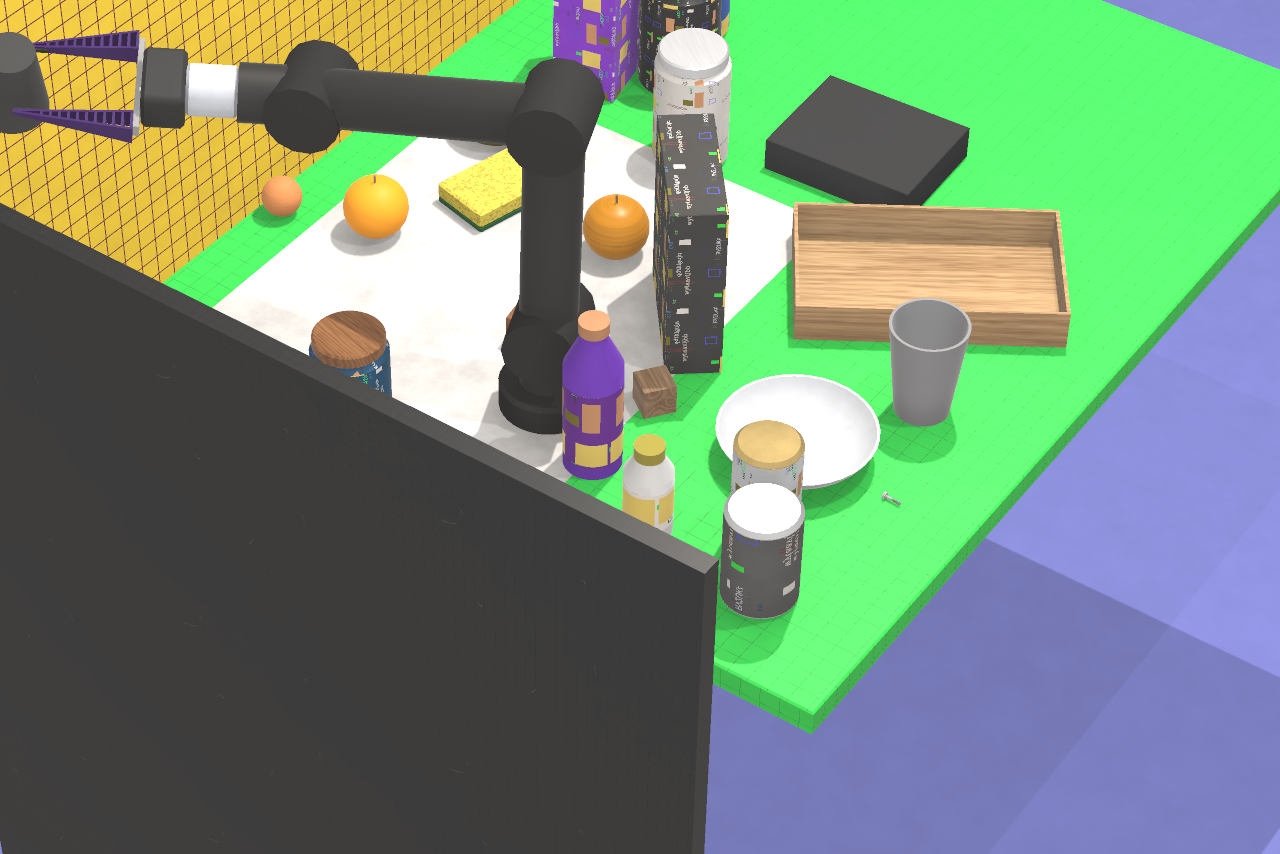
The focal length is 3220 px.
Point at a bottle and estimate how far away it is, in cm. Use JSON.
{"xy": [649, 483], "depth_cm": 298.7}
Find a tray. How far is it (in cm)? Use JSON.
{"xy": [929, 261], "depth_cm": 334.9}
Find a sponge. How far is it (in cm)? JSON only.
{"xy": [485, 191], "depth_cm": 338.6}
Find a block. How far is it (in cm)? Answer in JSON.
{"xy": [654, 391], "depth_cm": 314.6}
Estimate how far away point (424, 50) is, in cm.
399.6
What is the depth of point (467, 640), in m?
2.75
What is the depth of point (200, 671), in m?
3.05
